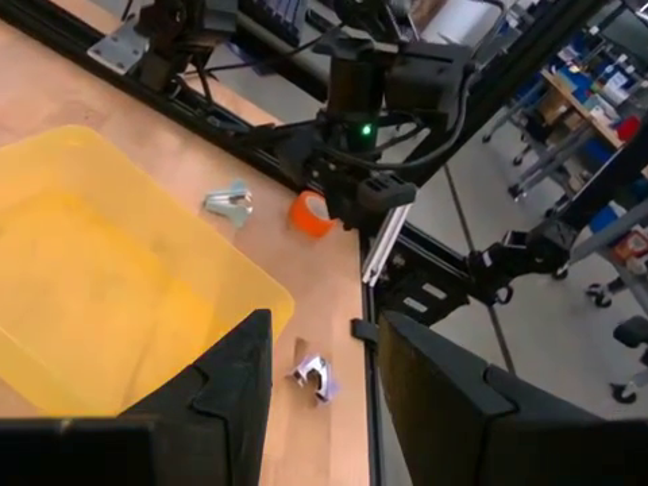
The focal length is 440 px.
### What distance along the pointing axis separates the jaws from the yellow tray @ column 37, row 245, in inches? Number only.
10

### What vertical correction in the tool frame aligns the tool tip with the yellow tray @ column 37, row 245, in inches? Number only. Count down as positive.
3

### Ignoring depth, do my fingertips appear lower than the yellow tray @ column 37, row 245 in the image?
Yes.

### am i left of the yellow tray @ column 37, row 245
No.

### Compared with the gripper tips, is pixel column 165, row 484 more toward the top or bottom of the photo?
Bottom.

